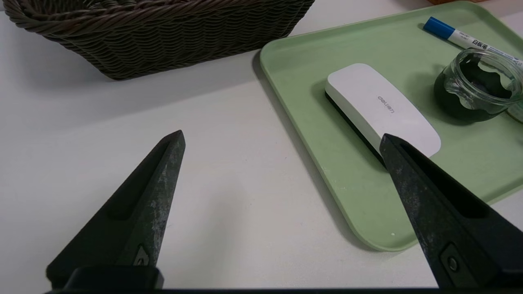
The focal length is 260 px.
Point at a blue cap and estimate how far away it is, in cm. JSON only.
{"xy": [438, 27], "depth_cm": 36.9}
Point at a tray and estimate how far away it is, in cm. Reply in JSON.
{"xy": [387, 43], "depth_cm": 36.2}
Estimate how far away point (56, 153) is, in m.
0.250
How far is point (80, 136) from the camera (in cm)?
26.0
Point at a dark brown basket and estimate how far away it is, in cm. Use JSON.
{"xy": [139, 37], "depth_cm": 23.8}
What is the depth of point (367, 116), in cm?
25.8
